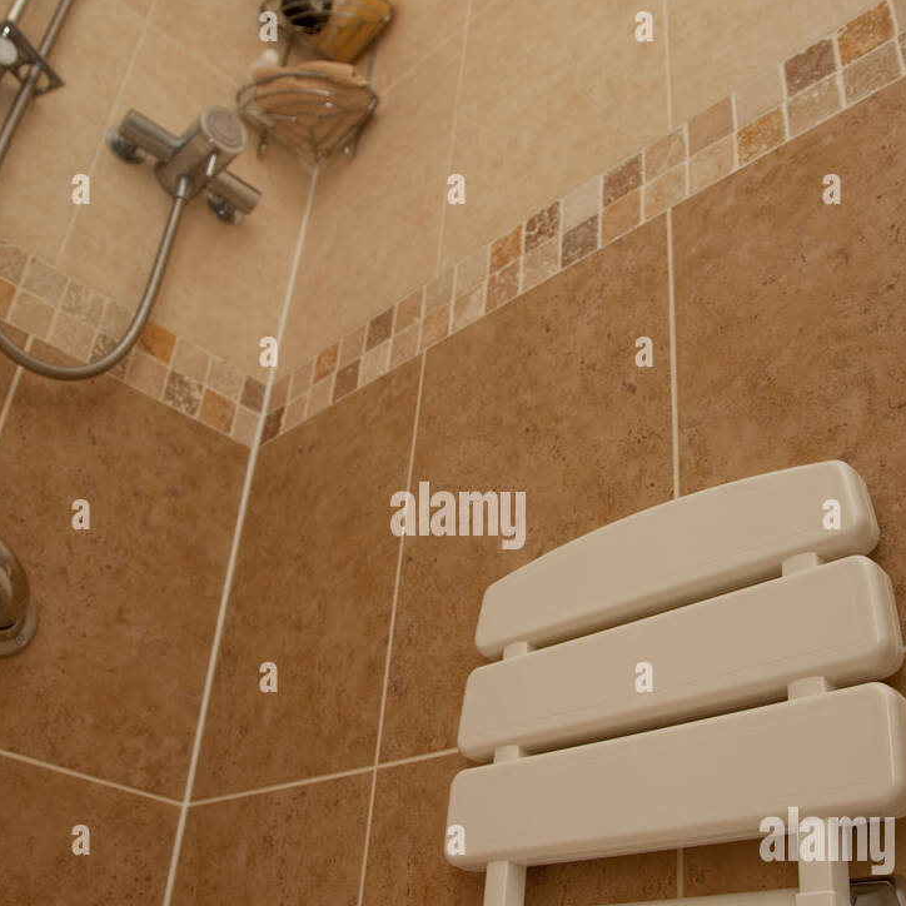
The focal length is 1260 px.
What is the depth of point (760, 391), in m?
1.07
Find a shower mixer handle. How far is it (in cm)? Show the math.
Position in the image: (192, 154)
Endpoints: (118, 127), (259, 194)
Apparent size = sqrt((259 - 118)^2 + (194 - 127)^2) = 156 px
Physical size: about 20.1 cm
Distance = focal length * physical size / apparent size = 1260 * 20.1 / 156 = 162.3 cm
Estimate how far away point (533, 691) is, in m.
1.05
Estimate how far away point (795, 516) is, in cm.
93.3
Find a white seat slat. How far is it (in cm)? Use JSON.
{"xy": [691, 780], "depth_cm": 90.7}
